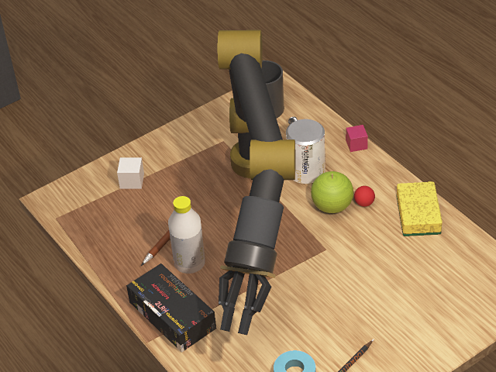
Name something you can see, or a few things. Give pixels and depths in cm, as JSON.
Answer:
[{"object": "block", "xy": [130, 173], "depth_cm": 227.9}]

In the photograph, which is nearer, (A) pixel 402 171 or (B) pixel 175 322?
(B) pixel 175 322

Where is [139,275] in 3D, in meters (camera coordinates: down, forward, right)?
(0.163, 2.146, -0.198)

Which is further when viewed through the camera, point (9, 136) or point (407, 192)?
point (9, 136)

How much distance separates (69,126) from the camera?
385.4 centimetres

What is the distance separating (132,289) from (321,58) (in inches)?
83.53

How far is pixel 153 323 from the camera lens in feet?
6.749

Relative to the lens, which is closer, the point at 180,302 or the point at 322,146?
the point at 180,302

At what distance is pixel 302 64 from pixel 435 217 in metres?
1.918

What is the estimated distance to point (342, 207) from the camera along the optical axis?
2.199 metres

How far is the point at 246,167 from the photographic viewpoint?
2.289m

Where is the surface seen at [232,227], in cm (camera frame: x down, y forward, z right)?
(7.8, 222.0, -2.8)

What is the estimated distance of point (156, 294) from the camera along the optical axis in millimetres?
2048

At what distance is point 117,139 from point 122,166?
1.516 meters

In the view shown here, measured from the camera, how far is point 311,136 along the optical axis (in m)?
2.229

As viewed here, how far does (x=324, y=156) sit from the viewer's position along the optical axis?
7.463 feet

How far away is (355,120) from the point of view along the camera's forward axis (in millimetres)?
3802

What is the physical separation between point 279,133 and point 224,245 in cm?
32.8
